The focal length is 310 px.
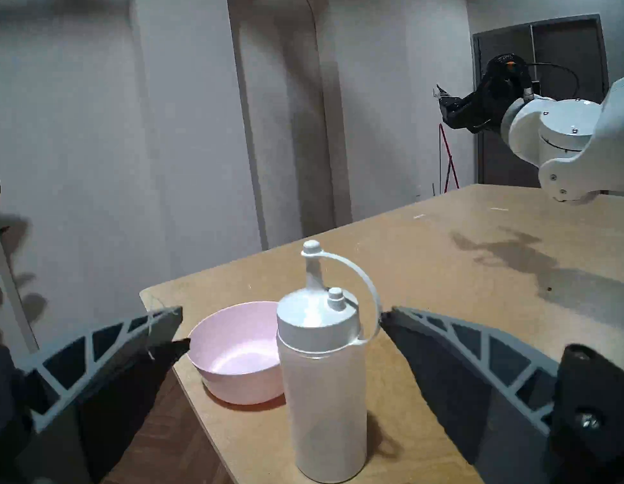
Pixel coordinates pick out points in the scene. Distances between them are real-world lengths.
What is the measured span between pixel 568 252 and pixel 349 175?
1.843 m

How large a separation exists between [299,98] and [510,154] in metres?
2.877

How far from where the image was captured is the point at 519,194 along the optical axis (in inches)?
37.39

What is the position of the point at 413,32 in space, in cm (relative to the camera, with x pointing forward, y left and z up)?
(280.9, -102.4, 204.1)

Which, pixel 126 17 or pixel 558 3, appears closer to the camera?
pixel 126 17

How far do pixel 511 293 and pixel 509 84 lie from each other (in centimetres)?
27.1

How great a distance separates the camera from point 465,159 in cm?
375.0

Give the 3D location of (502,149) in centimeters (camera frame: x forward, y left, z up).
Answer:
(362.1, -233.5, 110.6)

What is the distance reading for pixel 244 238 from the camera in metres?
1.800

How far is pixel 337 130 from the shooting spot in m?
2.208

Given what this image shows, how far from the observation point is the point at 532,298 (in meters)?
0.384

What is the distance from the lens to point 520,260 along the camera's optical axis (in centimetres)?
49.5

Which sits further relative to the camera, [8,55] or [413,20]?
[413,20]

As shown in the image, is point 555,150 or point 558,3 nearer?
point 555,150

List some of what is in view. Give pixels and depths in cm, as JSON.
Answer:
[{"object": "squeeze bottle", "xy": [325, 386], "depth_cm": 16.8}, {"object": "bowl", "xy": [231, 352], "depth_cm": 33.4}]

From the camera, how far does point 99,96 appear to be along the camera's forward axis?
1345 mm

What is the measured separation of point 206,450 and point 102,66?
176.2cm

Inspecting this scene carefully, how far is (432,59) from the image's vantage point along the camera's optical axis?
3.052m
